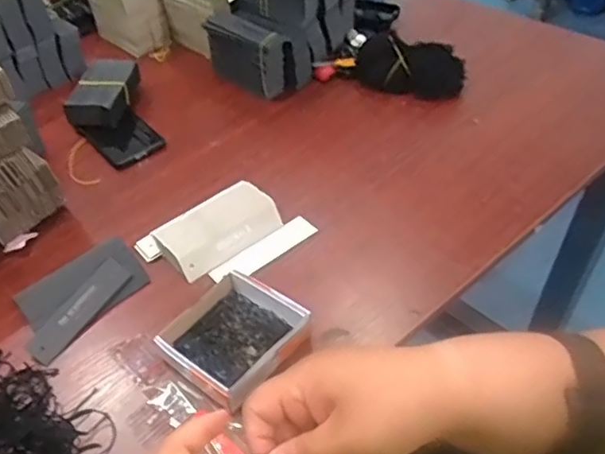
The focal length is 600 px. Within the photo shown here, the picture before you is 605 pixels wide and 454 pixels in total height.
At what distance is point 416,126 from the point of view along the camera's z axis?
797mm

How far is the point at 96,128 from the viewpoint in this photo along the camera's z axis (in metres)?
0.824

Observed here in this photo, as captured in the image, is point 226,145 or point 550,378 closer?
point 550,378

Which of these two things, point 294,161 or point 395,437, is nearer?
point 395,437

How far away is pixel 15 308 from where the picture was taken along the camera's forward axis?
0.610 m

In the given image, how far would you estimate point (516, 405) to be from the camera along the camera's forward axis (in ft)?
1.084

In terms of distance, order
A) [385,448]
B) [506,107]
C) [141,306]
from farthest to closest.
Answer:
1. [506,107]
2. [141,306]
3. [385,448]

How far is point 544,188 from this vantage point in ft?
2.312

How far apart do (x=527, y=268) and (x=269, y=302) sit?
3.399 feet

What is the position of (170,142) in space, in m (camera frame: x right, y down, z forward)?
(-0.180, -0.113, 0.807)

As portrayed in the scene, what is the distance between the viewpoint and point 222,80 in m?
0.919

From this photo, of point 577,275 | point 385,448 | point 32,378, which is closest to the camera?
point 385,448

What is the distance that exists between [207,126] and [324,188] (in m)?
0.209

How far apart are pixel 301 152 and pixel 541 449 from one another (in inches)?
19.93

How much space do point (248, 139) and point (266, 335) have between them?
1.062ft

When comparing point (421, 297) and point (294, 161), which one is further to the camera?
point (294, 161)

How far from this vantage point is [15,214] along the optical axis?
0.667 meters

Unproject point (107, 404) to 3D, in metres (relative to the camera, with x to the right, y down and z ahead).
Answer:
(-0.179, 0.163, 0.525)

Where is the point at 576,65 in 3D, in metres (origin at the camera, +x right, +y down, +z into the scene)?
(0.370, -0.217, 0.871)

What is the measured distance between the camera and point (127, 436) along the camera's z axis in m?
0.500

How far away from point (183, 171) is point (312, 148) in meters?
0.169

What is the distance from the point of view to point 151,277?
2.068ft

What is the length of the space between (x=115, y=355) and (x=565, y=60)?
714 millimetres
